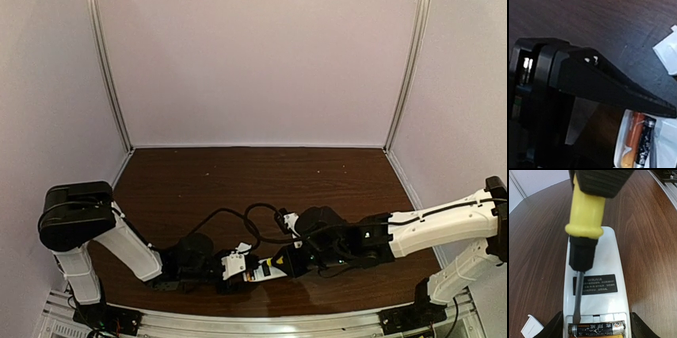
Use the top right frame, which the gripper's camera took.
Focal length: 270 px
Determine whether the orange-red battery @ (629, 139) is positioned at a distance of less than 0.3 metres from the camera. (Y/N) Y
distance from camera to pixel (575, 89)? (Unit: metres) ~0.149 metres
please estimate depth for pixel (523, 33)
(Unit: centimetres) ~33.6 centimetres
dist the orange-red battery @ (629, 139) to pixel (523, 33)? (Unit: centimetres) ~21.9 centimetres
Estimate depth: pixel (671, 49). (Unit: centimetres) ~20.6 centimetres
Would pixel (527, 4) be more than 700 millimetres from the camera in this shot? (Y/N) N
